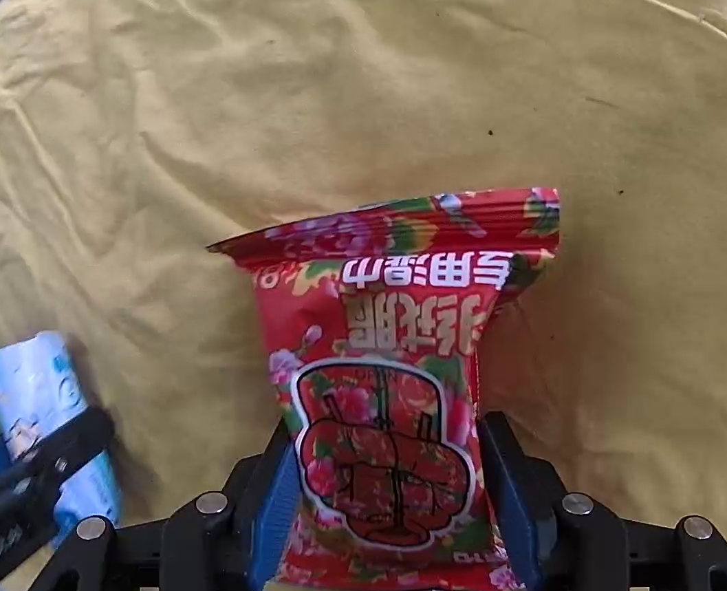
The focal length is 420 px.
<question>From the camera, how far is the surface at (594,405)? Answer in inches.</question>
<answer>4.0</answer>
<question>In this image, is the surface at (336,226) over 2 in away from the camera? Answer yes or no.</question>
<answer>yes</answer>
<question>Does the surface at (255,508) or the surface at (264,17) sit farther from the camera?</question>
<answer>surface at (264,17)</answer>
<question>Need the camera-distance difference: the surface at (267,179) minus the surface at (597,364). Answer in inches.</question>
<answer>1.0</answer>
